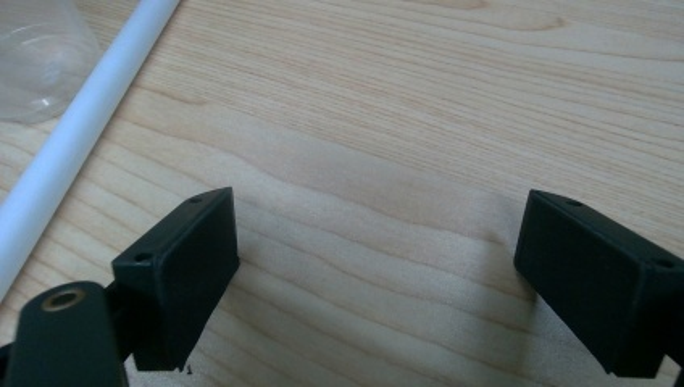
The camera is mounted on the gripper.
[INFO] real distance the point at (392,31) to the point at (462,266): 10.2 centimetres
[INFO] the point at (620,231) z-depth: 6.7 centimetres
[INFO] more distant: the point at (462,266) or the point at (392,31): the point at (392,31)
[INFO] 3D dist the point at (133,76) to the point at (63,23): 5.1 centimetres
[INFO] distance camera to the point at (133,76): 13.5 centimetres
